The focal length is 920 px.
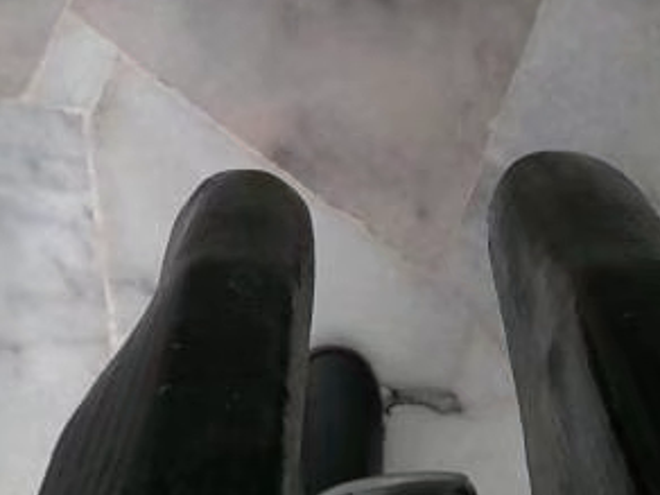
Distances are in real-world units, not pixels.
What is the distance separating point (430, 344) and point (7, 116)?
344mm

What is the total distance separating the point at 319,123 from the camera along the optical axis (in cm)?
65.5

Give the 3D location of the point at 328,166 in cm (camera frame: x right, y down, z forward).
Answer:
(-0.1, -5.9, 65.7)

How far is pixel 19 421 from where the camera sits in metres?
0.66

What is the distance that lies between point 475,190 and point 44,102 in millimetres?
317

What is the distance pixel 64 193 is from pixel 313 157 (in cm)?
17.9

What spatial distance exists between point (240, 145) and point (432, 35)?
161mm

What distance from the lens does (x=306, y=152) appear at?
0.66m

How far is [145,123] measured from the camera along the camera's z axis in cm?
65.2

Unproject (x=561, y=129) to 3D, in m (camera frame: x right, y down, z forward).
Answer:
(0.170, -0.086, 0.662)

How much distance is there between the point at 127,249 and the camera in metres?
0.66

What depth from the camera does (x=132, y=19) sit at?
64.7 cm

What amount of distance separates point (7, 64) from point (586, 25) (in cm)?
42.1

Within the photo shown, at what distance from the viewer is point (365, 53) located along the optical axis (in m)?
0.65

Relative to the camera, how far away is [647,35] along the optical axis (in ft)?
2.17

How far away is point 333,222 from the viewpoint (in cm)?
66.1

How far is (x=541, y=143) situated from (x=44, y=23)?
1.212 feet

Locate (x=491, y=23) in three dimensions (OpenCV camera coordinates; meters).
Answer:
(0.118, -0.164, 0.656)
